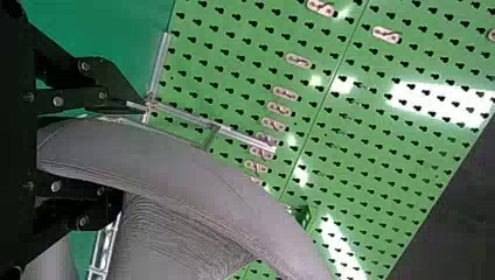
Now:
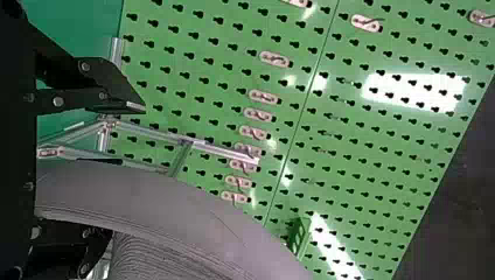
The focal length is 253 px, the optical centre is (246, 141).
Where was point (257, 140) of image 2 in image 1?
[276, 131]
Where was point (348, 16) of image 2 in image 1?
[370, 27]
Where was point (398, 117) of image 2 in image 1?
[409, 123]
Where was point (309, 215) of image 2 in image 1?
[317, 204]
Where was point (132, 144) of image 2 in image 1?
[168, 123]
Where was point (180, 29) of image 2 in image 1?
[219, 29]
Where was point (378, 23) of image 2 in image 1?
[398, 36]
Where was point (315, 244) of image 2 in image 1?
[320, 231]
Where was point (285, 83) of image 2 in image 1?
[306, 83]
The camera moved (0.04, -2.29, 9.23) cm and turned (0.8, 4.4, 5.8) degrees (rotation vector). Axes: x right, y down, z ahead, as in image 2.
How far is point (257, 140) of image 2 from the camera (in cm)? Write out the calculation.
In image 1: (276, 131)
Lens distortion: small
Without the rotation = (276, 131) rotated by (-0.8, -4.4, -5.8) degrees = (255, 133)
Parallax in y = 133 - 140 = -7 px, too small to triangulate
Estimated depth: about 69.7 cm
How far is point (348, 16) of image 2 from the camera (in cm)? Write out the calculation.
In image 1: (370, 27)
Lens distortion: small
Without the rotation = (370, 27) rotated by (-0.8, -4.4, -5.8) degrees = (335, 24)
Parallax in x = 335 - 348 = -13 px
Pixels from centre = 335 - 246 = 89 px
Depth = (focal length * move right - pixels from centre * move ahead) / parallax = (253 * 0.04 - 89 * 9.23) / (-13) = (10.12 - 821.47) / (-13) = -811.35 / (-13) = 62.4 cm
